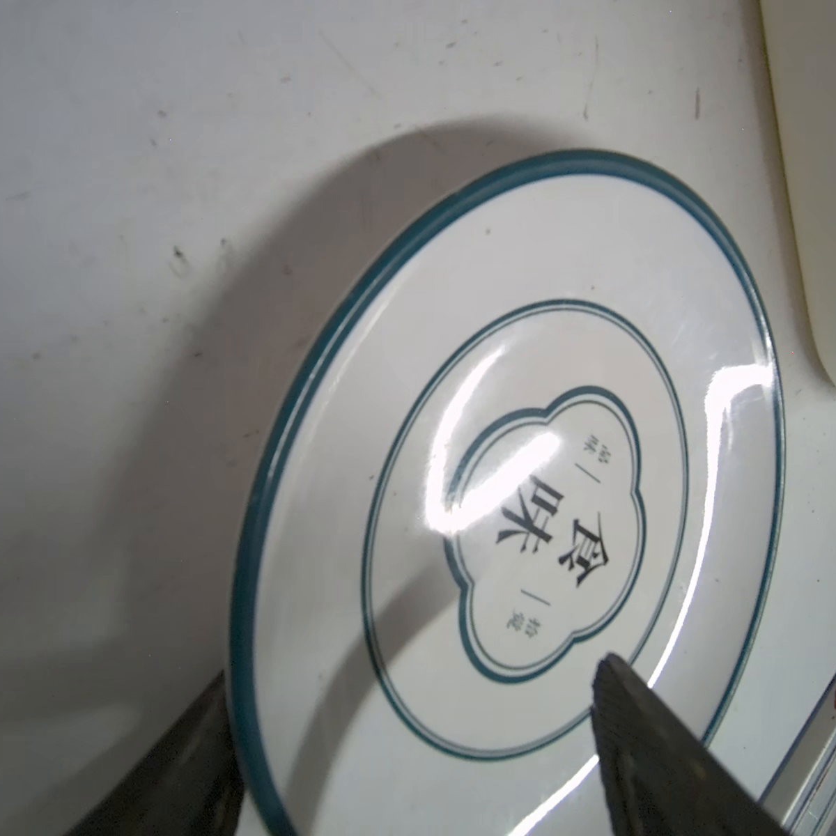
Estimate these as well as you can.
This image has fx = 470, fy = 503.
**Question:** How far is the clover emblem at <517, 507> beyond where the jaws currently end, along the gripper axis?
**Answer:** about 3.2cm

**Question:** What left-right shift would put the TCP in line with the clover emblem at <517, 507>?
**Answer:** right: 2.4cm

